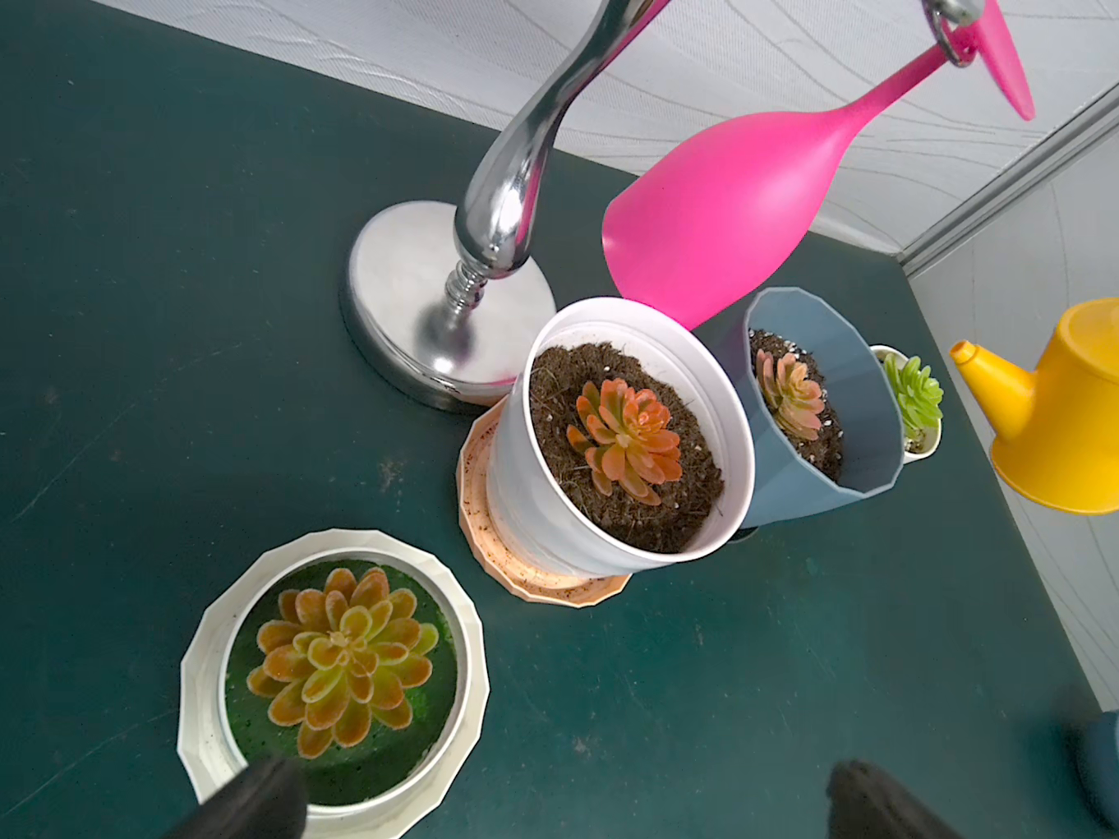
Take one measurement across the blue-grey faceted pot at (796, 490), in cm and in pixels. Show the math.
True span ≈ 13.9 cm
Opposite edges: (781, 288), (829, 509)
Apparent span = √((829 − 781)² + (509 − 288)²) = 226 px
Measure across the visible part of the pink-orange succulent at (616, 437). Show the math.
True span ≈ 5.7 cm
Opposite edges: (568, 428), (678, 450)
Apparent span = √((678 − 568)² + (450 − 428)²) = 112 px
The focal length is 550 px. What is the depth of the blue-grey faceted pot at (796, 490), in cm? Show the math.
Distance from the camera = focal length × true span / apparent span = 550 × 13.9 / 226 = 33.8 cm
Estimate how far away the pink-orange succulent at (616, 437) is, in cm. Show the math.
Distance from the camera = focal length × true span / apparent span = 550 × 5.7 / 112 = 28.0 cm
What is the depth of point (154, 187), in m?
0.320
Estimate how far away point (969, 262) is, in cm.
72.7
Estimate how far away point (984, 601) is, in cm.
56.1
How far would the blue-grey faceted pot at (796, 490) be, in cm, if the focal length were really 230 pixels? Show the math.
Distance from the camera = focal length × true span / apparent span = 230 × 13.9 / 226 = 14.1 cm
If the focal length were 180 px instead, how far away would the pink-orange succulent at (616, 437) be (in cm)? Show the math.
Distance from the camera = focal length × true span / apparent span = 180 × 5.7 / 112 = 9.2 cm
